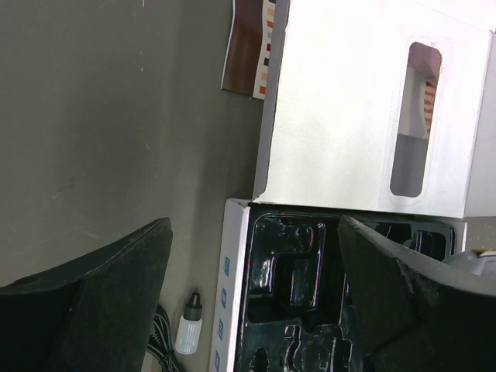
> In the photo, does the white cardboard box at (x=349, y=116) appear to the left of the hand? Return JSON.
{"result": false}
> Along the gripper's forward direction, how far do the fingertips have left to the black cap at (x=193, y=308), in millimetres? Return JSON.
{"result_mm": 11}
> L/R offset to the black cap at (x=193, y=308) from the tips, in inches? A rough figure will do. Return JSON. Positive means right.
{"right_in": -2}
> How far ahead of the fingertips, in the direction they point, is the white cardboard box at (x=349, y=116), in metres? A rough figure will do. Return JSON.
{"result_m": 0.14}
